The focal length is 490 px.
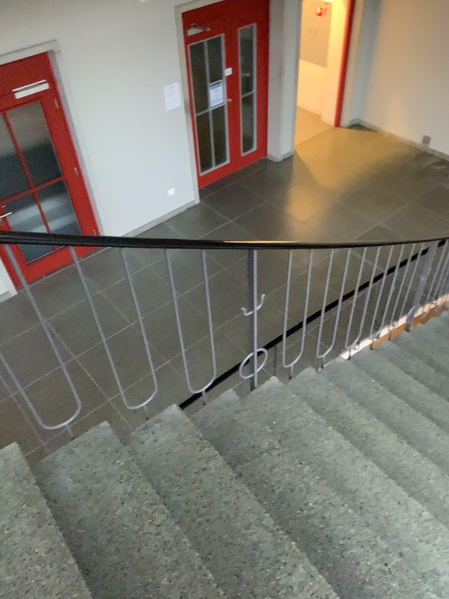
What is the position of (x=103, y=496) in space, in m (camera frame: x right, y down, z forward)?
(-0.40, 0.68, 1.65)

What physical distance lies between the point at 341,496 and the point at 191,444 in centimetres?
66

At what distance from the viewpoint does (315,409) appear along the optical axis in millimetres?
2543

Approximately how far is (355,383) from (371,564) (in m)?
1.24

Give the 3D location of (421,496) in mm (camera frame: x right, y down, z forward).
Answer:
(859, 882, 2148)

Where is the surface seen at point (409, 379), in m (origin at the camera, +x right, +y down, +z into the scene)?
(1.15, 0.53, 3.06)

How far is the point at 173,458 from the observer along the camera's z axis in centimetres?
190

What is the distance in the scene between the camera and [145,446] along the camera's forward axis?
1910 mm

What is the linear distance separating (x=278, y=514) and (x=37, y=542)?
0.89 m

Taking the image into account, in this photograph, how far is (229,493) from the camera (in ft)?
5.87

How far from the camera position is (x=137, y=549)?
5.00ft

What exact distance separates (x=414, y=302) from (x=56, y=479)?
2682mm

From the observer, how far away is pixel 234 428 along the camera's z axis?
7.17 ft

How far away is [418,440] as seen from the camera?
98.7 inches

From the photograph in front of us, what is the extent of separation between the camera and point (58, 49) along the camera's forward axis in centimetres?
469

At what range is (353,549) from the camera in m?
1.81
